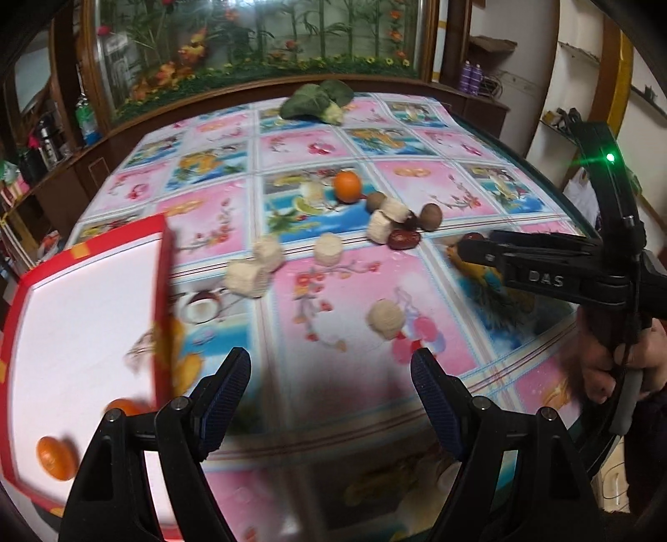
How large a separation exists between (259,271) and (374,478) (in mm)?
150

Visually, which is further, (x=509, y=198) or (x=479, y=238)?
(x=509, y=198)

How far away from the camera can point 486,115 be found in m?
1.10

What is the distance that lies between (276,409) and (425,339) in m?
0.11

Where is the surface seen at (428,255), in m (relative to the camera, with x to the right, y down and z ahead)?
(0.085, -0.023, 0.213)

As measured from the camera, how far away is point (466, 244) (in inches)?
6.99

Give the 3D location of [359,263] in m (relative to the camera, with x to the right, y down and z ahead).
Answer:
(0.023, -0.015, 0.205)

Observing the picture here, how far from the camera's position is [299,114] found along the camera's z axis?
414 mm

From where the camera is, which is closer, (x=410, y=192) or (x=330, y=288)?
(x=330, y=288)

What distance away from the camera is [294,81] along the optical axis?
37.18 inches

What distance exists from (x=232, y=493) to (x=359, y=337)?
130mm

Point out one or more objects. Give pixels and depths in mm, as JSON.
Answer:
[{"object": "red-rimmed white tray", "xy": [165, 271], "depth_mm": 182}]

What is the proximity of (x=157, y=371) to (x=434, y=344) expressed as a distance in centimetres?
17.9

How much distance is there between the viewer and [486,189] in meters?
0.29

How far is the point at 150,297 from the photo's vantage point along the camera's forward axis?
17.6 cm

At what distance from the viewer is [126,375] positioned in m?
0.13

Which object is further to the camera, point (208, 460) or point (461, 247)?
point (461, 247)

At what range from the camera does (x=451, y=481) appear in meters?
0.10
